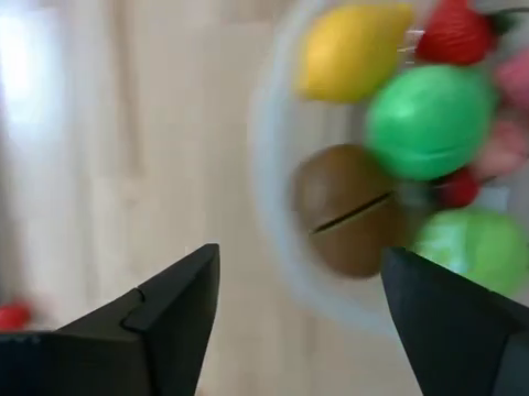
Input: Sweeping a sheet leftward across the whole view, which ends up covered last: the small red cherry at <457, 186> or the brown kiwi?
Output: The brown kiwi.
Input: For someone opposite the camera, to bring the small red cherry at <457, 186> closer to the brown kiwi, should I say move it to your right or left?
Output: Right.
